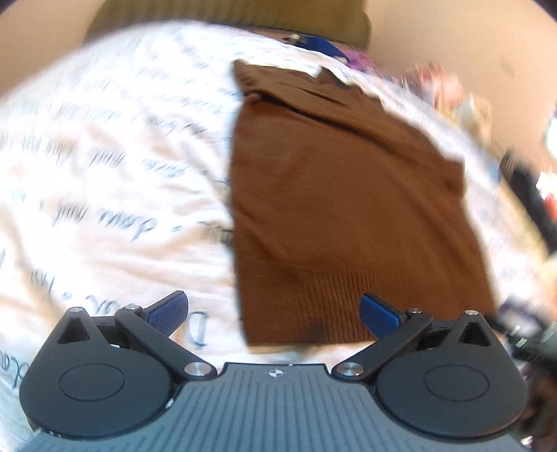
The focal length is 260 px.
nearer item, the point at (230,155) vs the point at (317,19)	the point at (230,155)
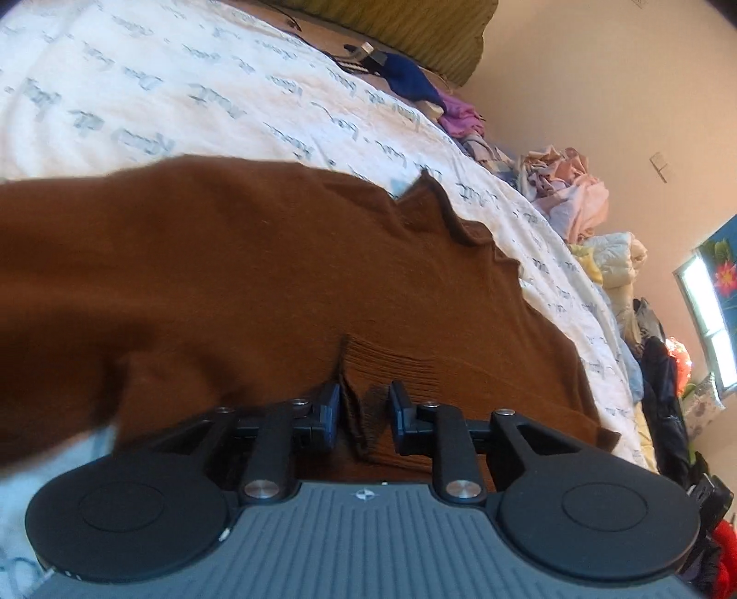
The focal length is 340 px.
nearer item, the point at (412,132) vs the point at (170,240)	the point at (170,240)
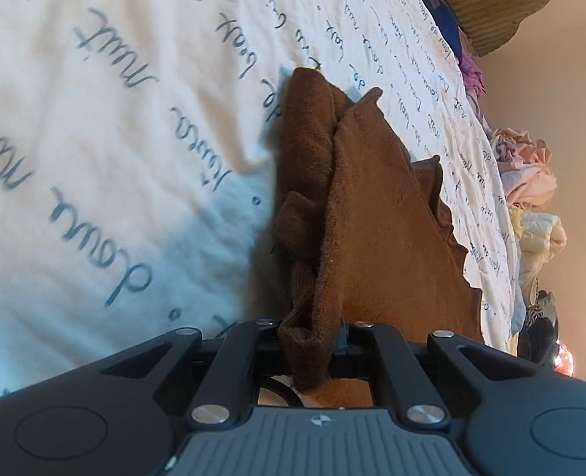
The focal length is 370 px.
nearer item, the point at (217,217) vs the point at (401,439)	the point at (401,439)
